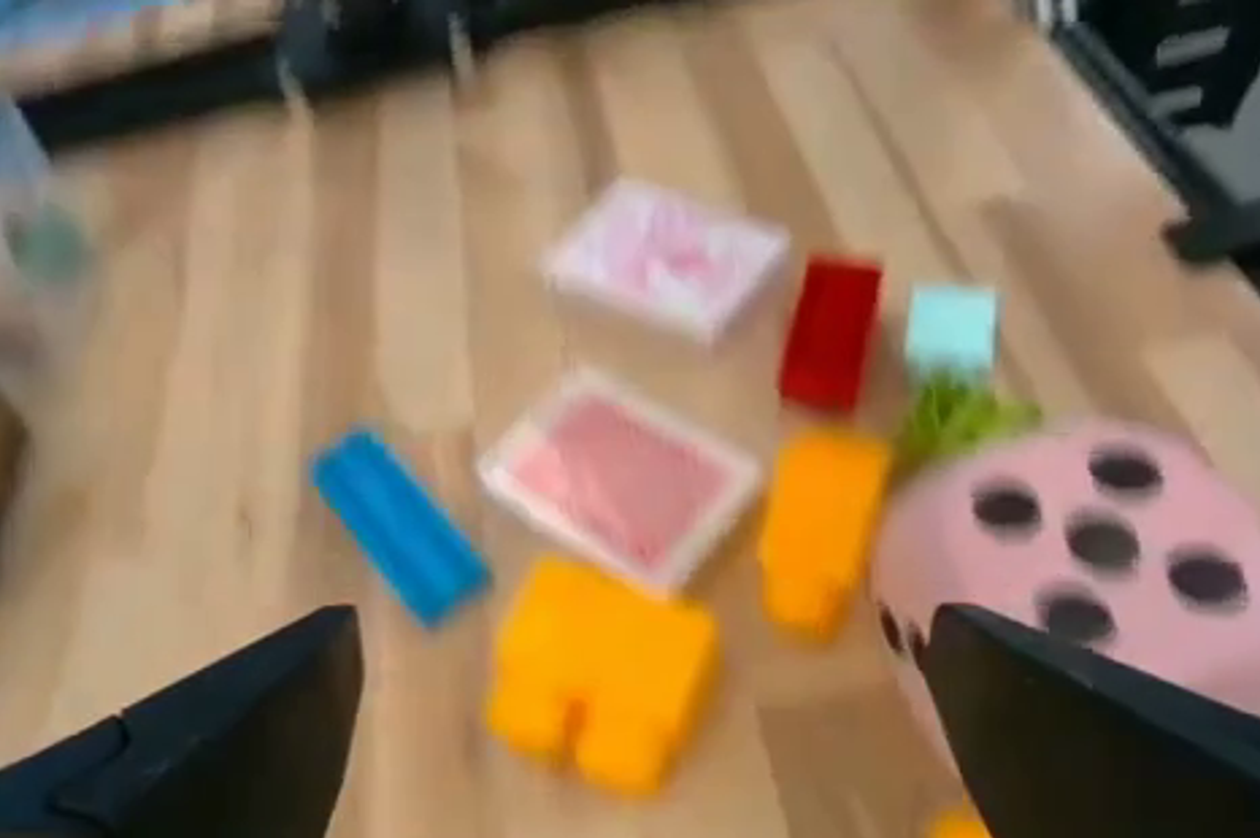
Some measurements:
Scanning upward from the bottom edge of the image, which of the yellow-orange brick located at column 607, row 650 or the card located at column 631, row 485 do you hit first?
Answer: the yellow-orange brick
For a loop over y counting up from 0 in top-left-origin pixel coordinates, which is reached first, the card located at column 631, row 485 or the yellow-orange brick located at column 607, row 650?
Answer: the card
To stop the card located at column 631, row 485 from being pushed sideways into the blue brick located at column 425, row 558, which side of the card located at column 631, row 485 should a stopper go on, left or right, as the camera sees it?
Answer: left
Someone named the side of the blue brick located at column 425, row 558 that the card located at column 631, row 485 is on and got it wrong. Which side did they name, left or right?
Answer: left
